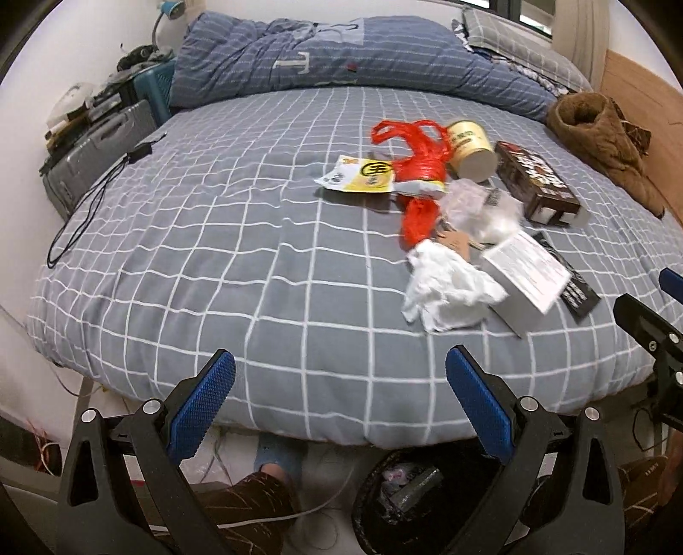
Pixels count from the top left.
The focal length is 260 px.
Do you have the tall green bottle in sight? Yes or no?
No
